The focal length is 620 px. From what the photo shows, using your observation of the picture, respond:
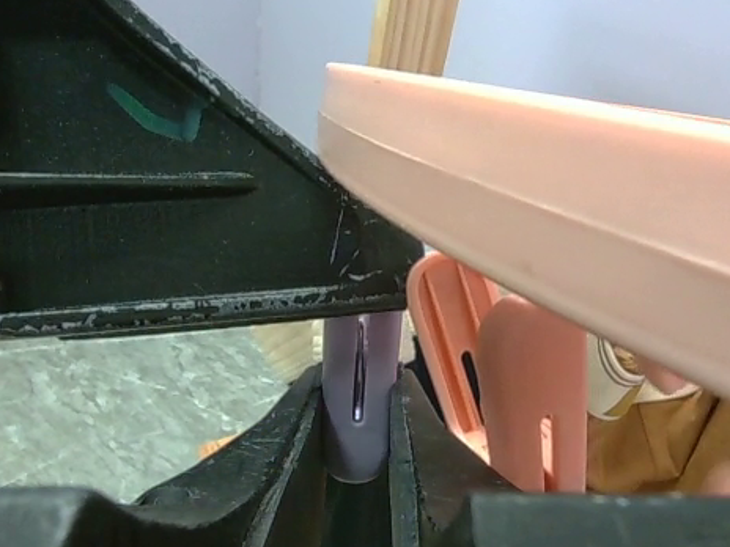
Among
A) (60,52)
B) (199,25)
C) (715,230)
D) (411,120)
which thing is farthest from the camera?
(199,25)

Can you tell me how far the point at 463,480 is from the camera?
0.08 metres

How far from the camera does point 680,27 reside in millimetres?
390

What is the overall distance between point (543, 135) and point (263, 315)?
0.192 feet

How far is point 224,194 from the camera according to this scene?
0.11 metres

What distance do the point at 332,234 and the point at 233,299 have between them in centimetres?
2.1

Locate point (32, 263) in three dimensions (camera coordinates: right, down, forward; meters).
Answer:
(-0.056, -0.002, 0.105)

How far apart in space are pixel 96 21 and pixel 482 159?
0.07 m

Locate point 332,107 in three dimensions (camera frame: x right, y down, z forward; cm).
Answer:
(-0.6, -2.9, 10.9)

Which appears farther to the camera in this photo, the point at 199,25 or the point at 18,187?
the point at 199,25

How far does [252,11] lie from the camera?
27.32 inches

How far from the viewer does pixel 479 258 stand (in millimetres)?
82

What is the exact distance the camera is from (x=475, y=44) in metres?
0.51

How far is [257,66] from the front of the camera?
73.0 cm

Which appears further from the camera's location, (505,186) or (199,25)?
(199,25)

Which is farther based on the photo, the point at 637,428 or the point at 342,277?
the point at 637,428

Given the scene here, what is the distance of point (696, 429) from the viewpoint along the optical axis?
34.9cm

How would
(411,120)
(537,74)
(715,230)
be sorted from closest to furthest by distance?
(715,230), (411,120), (537,74)

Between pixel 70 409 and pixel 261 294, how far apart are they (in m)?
0.55

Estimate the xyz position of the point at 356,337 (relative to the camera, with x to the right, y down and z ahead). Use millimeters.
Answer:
(-2, 13, 123)

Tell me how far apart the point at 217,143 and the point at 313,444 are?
57mm

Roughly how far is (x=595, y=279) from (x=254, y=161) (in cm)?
6.7

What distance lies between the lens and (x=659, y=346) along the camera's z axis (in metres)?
0.06
